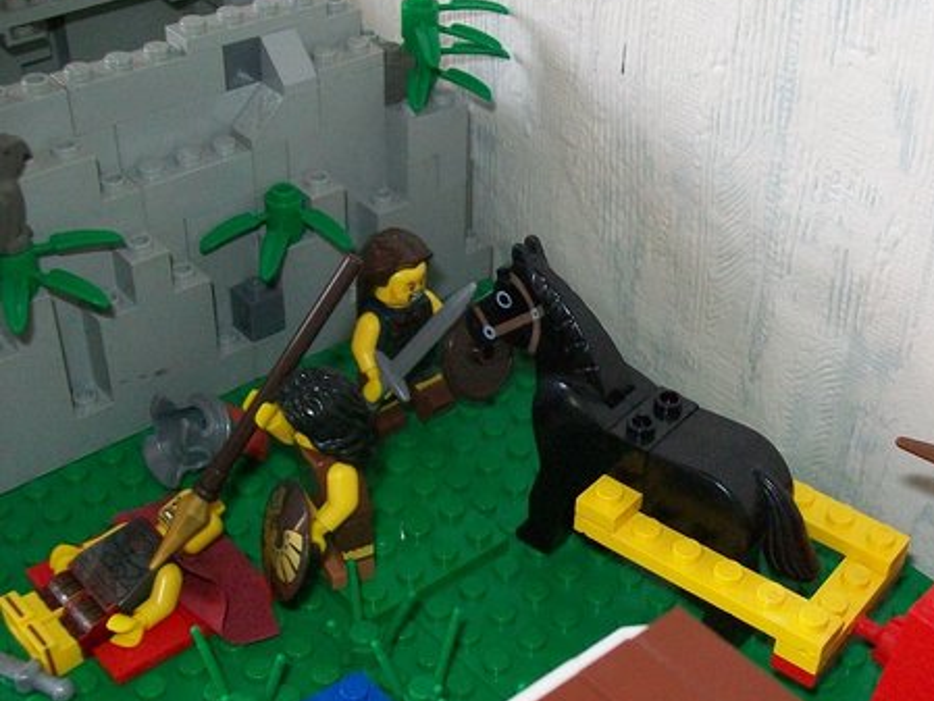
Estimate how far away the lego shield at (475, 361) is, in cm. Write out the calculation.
Edges: (442, 342), (507, 383)
Real size: about 1.5 cm
Size in the image = sqrt((507 - 442)^2 + (383 - 342)^2) = 77 px
Focal length: about 1380 px
Depth = focal length * real size / size in the image = 1380 * 1.5 / 77 = 26.9 cm
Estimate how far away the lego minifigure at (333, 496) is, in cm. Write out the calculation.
Edges: (314, 364), (337, 587)
Real size: about 3.9 cm
Size in the image = sqrt((337 - 314)^2 + (587 - 364)^2) = 224 px
Depth = focal length * real size / size in the image = 1380 * 3.9 / 224 = 24.0 cm
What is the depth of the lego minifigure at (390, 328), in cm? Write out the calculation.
Edges: (386, 228), (402, 424)
Real size: about 4.0 cm
Size in the image = sqrt((402 - 386)^2 + (424 - 228)^2) = 197 px
Depth = focal length * real size / size in the image = 1380 * 4.0 / 197 = 28.0 cm
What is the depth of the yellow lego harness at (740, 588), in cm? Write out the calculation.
Edges: (599, 478), (843, 644)
Real size: about 5.1 cm
Size in the image = sqrt((843 - 599)^2 + (644 - 478)^2) = 295 px
Depth = focal length * real size / size in the image = 1380 * 5.1 / 295 = 23.9 cm
